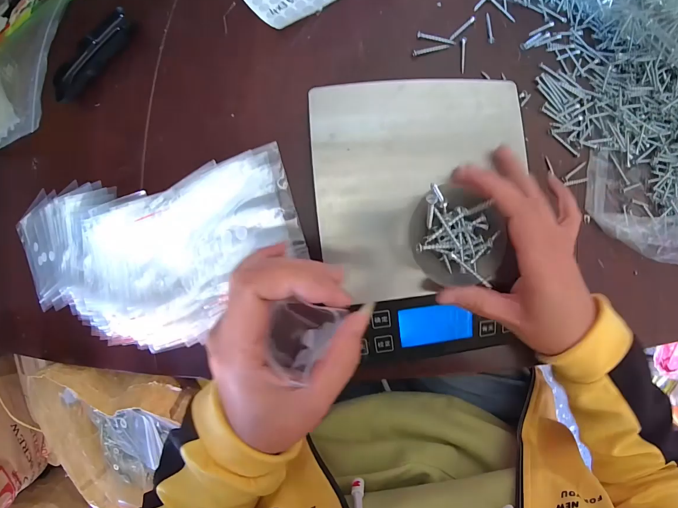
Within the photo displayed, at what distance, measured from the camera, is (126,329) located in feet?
0.974

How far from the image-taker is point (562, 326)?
0.195 m

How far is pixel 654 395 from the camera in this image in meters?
0.187

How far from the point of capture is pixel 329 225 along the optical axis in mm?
255

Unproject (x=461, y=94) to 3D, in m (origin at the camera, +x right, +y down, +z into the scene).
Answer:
(0.085, -0.121, 0.241)

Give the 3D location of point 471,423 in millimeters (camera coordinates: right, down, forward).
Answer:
(109, 147, 271)

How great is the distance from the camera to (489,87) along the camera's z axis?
0.241 m

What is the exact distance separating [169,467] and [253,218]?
206mm

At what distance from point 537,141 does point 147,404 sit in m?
0.442

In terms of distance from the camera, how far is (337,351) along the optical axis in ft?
0.579

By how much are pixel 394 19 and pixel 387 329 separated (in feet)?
0.890

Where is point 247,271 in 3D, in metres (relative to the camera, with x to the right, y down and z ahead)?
(-0.042, 0.007, 0.161)

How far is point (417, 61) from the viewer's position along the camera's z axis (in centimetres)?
27.6

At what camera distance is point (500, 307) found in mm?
215

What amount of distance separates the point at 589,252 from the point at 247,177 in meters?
0.312

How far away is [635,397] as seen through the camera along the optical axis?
179mm

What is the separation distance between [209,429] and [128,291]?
0.571ft

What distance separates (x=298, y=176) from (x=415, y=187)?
9.7 centimetres
